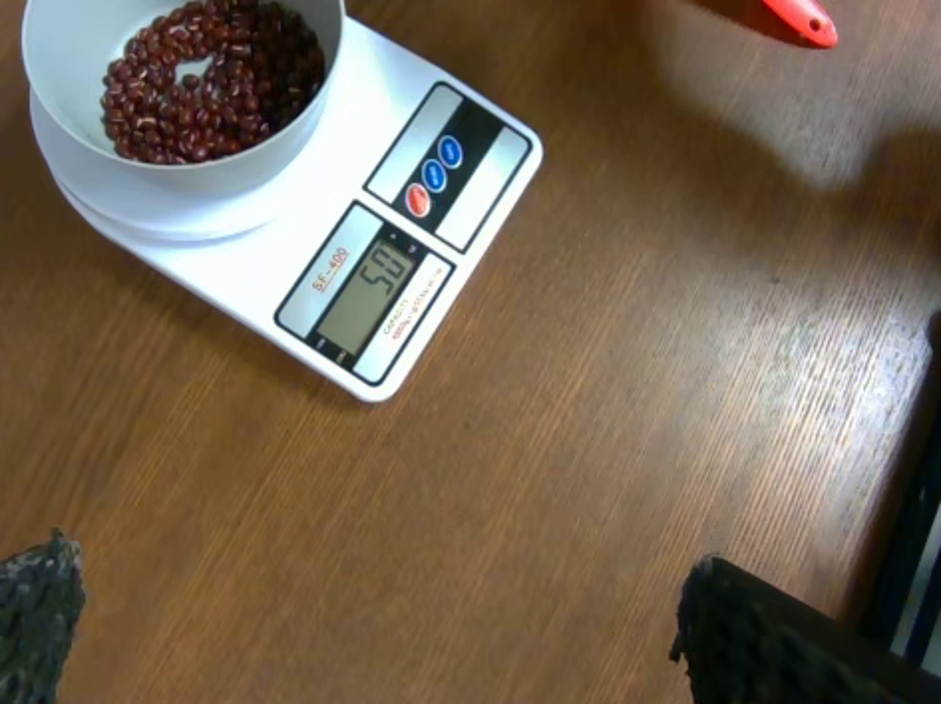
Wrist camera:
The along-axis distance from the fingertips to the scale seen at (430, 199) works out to 23 centimeters.
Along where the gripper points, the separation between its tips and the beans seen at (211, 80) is 23 centimeters.
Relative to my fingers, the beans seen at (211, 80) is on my left.
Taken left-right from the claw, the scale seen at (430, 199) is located 2 centimeters to the right.
